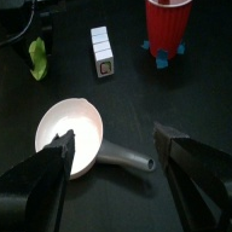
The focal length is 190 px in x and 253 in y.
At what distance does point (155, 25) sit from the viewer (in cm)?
39.4

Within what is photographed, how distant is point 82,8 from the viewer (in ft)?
1.931

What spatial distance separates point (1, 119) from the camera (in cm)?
40.1

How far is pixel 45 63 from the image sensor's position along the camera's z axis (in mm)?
431

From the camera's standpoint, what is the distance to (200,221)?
10.5 cm

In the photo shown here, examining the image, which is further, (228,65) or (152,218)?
(228,65)

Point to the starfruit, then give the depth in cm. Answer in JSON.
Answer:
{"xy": [38, 56], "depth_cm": 40.7}

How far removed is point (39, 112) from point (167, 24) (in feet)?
0.979

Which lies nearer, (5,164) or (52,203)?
(52,203)

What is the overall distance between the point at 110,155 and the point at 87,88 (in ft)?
0.527

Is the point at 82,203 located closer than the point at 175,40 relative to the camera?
Yes

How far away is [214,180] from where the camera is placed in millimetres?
80

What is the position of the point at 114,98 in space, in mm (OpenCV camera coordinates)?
(-4, -28, 406)

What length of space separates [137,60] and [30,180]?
15.91 inches

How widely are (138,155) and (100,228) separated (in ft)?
0.329

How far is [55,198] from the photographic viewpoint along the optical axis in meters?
0.111

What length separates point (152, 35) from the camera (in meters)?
0.418

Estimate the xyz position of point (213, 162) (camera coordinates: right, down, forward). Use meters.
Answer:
(0.044, 0.016, 0.089)
